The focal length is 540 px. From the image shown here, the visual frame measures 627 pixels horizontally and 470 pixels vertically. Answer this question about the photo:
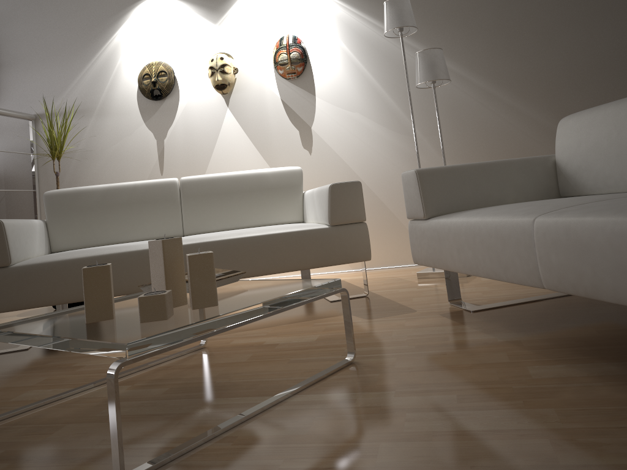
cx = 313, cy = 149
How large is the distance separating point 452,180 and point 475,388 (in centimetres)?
99

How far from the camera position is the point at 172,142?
4.13 m

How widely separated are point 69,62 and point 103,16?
1.55 feet

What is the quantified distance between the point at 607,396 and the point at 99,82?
409cm

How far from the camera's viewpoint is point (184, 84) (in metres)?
4.15

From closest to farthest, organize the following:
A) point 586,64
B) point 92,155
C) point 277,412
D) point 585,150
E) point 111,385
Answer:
point 111,385
point 277,412
point 585,150
point 586,64
point 92,155

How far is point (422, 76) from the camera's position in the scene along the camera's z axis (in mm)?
3097

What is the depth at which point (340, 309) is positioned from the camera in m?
2.42

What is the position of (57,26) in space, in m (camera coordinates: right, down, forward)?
(-2.12, -1.02, 4.45)

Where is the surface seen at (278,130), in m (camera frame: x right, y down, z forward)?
(-0.26, -0.14, 3.95)

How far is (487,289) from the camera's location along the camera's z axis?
2.50 m

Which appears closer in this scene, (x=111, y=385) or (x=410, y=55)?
(x=111, y=385)

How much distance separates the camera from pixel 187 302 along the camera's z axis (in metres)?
1.50

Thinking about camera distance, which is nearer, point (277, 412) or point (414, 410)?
point (414, 410)

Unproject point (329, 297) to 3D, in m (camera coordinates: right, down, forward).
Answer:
(0.08, 0.76, 2.77)

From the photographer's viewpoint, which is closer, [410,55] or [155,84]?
[410,55]

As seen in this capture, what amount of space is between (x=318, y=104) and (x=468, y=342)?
2.45m

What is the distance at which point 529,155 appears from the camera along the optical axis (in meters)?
3.55

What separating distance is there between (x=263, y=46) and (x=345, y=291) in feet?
8.96

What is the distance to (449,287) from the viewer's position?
2.28 m

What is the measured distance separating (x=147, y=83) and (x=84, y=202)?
1464mm

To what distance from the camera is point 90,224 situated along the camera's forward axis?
9.55 ft

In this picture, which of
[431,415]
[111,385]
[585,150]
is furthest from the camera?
[585,150]
